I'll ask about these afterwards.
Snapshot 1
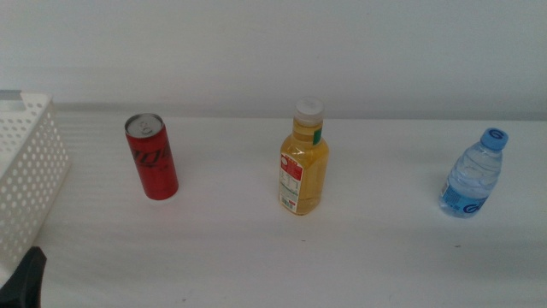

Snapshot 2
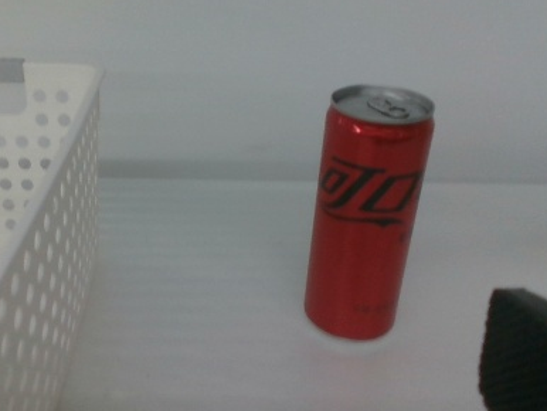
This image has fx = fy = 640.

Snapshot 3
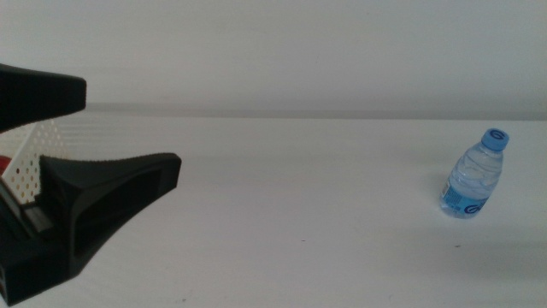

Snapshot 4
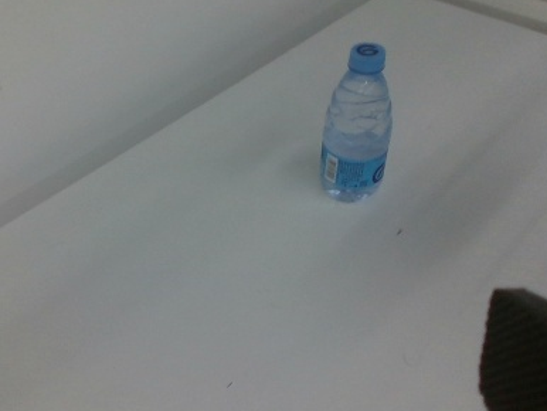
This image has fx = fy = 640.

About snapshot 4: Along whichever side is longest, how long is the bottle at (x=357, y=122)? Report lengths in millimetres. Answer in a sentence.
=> Physically, the bottle at (x=357, y=122) is about 157 millimetres in length.
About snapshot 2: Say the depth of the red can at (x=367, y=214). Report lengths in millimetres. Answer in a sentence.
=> The estimated depth of the red can at (x=367, y=214) from the camera is 342 millimetres.
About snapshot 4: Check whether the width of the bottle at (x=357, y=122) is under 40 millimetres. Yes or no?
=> no
